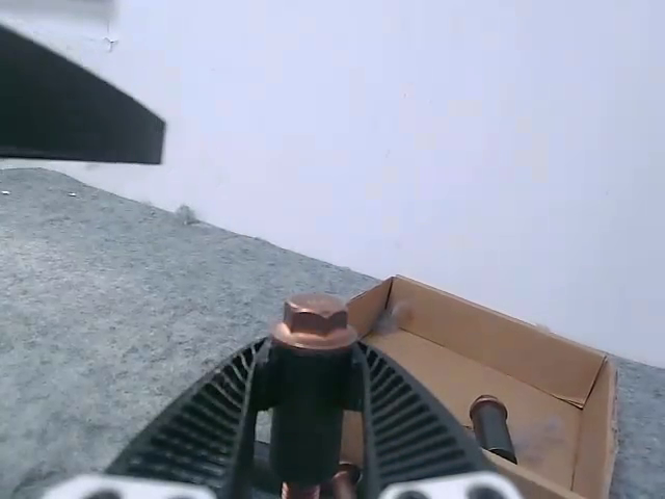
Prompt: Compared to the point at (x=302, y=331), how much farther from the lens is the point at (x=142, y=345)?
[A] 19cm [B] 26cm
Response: [A] 19cm

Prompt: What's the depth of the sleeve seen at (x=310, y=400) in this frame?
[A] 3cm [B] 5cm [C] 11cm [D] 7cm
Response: [C] 11cm

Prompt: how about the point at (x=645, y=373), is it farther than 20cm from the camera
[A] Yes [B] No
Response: [A] Yes

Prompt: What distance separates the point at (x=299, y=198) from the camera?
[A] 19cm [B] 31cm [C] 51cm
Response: [C] 51cm

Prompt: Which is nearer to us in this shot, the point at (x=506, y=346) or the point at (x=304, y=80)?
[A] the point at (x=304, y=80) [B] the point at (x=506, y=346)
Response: [B] the point at (x=506, y=346)

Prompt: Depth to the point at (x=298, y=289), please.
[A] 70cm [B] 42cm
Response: [B] 42cm

